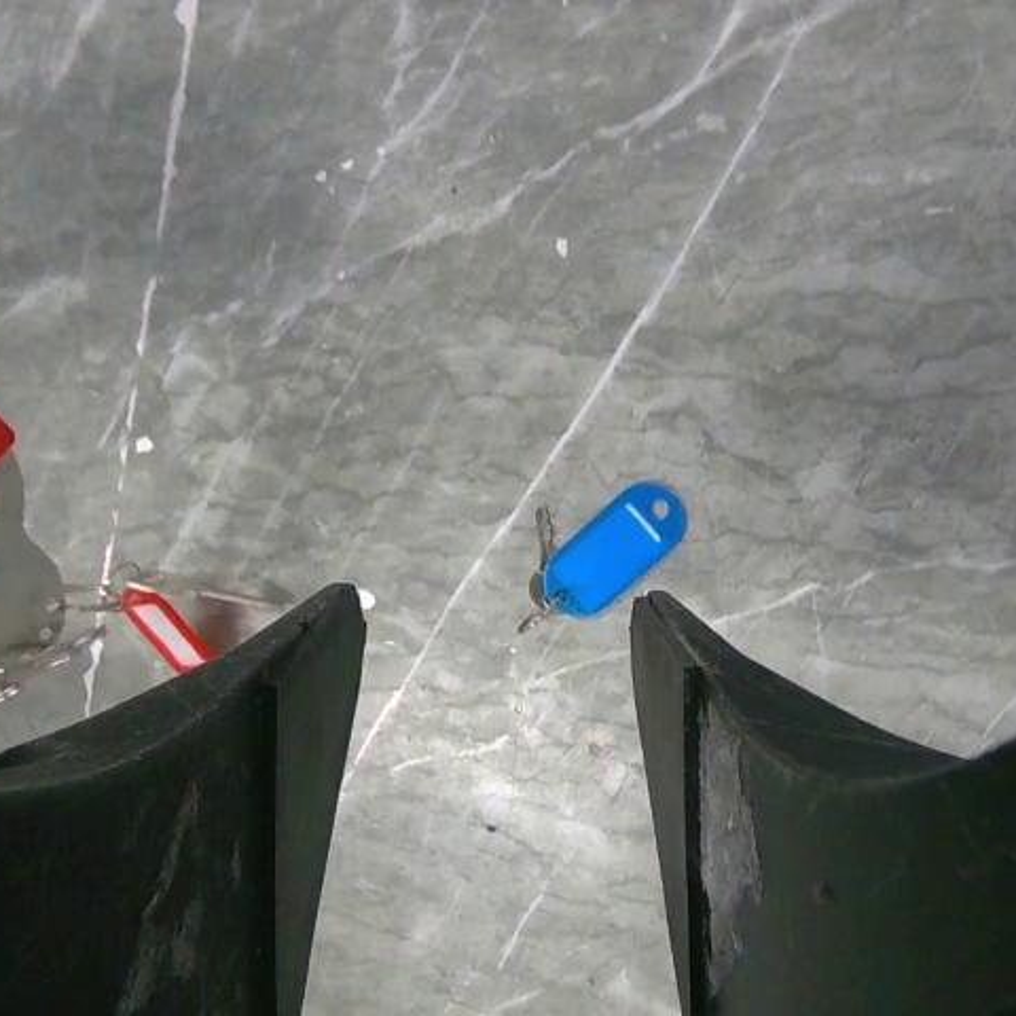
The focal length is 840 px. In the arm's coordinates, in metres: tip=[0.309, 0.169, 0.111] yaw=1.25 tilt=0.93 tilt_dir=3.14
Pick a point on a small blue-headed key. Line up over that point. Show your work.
Small blue-headed key: at (581, 576)
Going straight down, the gripper lands at: (650, 554)
Error right in the picture ≈ -0.021 m
Error up in the picture ≈ -0.007 m
Picture right, in the arm's axes = (cos(yaw), sin(yaw)) = (cos(1.25), sin(1.25)) = (0.315, 0.949)
Picture up, in the arm's axes = (-sin(yaw), cos(yaw)) = (-0.949, 0.315)
Move = error right · picture right + error up · picture up = -0.021 · (0.315, 0.949) + (-0.007) · (-0.949, 0.315) = (0.000, -0.022) m
New position = tip + move = (0.309, 0.169) + (0.000, -0.022) = (0.309, 0.147) m
Length of the move = √(0.000² + (-0.022)²) = 0.022 m
Lined up before the move (within 0.02 m)? 0.022 ≥ 0.02, so no
